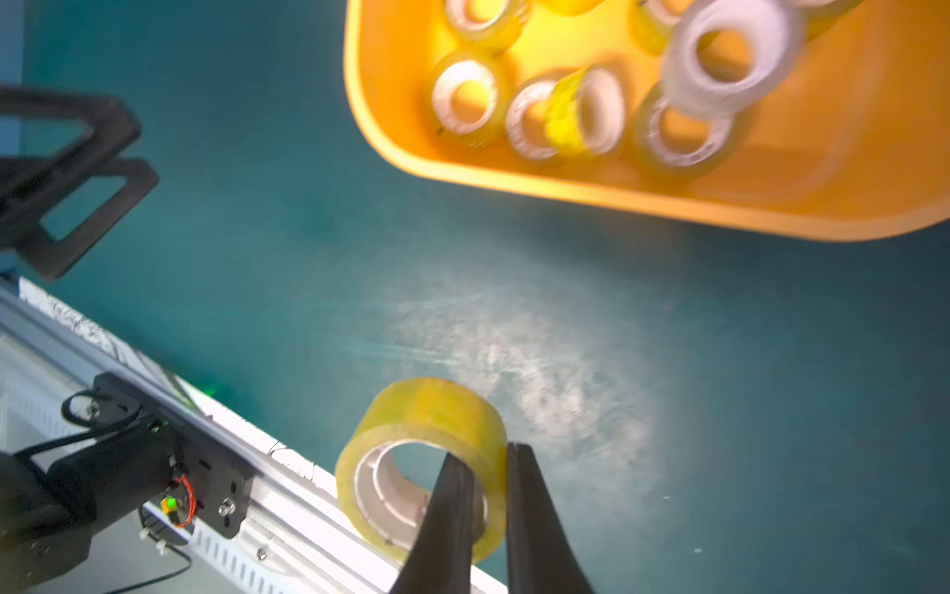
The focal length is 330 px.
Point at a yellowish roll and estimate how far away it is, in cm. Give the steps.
Position in the image: (493, 35)
Opposite edges: (449, 26), (524, 26)
Apparent size = 524 - 449 = 75 px
True size ≈ 4.2 cm
Depth = focal length * true size / apparent size = 330 * 4.2 / 75 = 18.5 cm
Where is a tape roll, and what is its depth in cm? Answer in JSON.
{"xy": [767, 21], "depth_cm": 13.4}
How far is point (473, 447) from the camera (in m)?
0.078
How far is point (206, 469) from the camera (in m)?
0.287
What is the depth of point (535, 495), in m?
0.074
